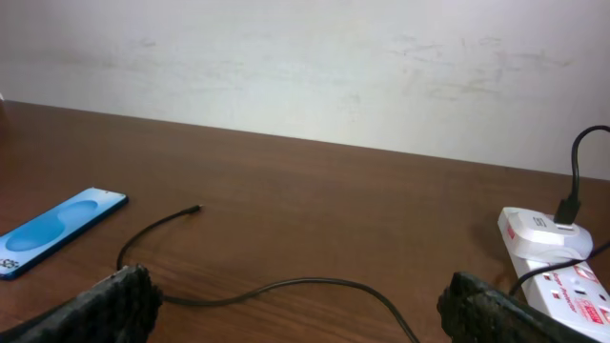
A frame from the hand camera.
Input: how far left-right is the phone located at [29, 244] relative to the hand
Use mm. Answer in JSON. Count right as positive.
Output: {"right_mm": -313}
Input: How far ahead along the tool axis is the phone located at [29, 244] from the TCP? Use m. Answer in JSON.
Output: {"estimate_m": 0.21}
